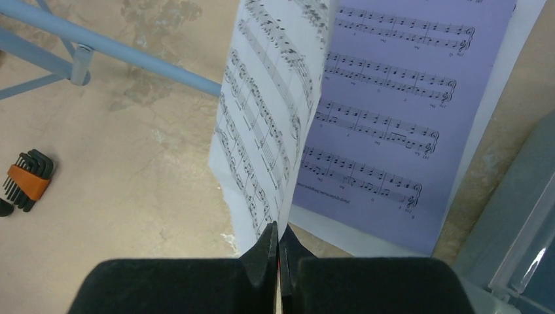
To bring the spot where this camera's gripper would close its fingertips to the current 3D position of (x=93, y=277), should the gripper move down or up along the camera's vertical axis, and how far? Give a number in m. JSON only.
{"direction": "up", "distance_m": 0.022}

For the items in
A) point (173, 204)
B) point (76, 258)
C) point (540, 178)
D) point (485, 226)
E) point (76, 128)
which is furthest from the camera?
point (76, 128)

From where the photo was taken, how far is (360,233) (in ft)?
0.870

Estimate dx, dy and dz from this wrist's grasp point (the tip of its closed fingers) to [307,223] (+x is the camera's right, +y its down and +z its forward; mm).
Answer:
(27, 26, 133)

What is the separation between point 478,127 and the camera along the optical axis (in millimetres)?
255

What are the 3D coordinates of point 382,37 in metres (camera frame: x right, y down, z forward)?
(0.103, -0.126, 0.289)

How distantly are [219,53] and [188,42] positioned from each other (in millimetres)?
48

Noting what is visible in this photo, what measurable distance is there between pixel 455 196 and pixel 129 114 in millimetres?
372

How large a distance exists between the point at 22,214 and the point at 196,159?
26.1 cm

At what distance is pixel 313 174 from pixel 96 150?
278 mm

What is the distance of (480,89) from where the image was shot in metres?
0.259

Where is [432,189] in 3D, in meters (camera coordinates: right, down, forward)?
(0.137, 0.026, 0.256)

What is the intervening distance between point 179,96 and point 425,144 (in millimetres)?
274

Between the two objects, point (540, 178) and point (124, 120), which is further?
point (124, 120)

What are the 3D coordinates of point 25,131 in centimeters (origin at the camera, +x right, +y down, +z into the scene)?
(-36.0, -4.1, 39.2)

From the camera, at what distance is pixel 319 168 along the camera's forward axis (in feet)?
0.934

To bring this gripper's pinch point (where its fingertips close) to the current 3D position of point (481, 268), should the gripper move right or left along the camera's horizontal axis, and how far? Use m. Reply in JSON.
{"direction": "right", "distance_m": 0.118}

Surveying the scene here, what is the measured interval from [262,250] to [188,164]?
246 millimetres

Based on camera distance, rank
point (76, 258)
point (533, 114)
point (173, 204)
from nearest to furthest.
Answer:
1. point (533, 114)
2. point (173, 204)
3. point (76, 258)

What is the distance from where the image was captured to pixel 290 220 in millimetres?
283

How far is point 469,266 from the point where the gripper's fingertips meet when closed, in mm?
136

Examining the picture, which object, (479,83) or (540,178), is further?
(479,83)

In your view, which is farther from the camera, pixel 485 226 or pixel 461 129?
pixel 461 129

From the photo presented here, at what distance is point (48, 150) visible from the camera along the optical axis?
14.82 inches

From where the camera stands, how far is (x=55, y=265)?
345mm

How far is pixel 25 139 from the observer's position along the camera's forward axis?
390 millimetres

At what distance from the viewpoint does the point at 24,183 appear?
0.357m
